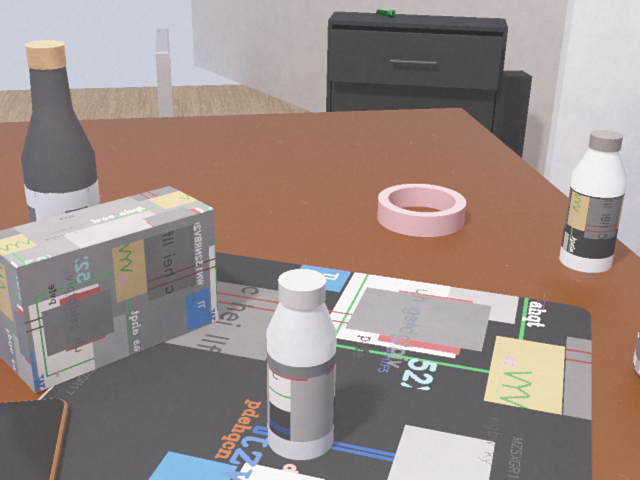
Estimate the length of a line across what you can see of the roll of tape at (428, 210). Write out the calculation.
Physical size ≈ 9.4 cm
Edge pixels: (378, 210), (464, 210)
Size in pixels = 464 - 378 = 86 px
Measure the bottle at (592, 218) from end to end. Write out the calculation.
Physical size ≈ 14.0 cm
Edge pixels: (584, 271), (607, 130)
Size in pixels = √((607 - 584)² + (271 - 130)²) = 143 px
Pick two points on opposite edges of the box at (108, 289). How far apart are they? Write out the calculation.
Physical size ≈ 12.3 cm
Edge pixels: (87, 208), (126, 356)
Size in pixels = √((126 - 87)² + (356 - 208)²) = 153 px
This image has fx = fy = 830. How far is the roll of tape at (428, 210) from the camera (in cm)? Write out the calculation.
Depth = focal length × physical size / size in pixels = 830 × 9.4 / 86 = 90.7 cm
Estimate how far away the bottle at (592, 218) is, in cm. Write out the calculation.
Depth = focal length × physical size / size in pixels = 830 × 14.0 / 143 = 81.3 cm
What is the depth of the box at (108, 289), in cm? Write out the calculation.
Depth = focal length × physical size / size in pixels = 830 × 12.3 / 153 = 66.7 cm
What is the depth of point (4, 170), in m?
1.06
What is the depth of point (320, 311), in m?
0.52
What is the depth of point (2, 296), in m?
0.61
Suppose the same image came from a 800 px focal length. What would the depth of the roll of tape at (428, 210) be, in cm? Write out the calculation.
Depth = focal length × physical size / size in pixels = 800 × 9.4 / 86 = 87.4 cm
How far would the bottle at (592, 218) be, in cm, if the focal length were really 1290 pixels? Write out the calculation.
Depth = focal length × physical size / size in pixels = 1290 × 14.0 / 143 = 126.3 cm
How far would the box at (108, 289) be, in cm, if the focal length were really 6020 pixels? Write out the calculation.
Depth = focal length × physical size / size in pixels = 6020 × 12.3 / 153 = 484.0 cm
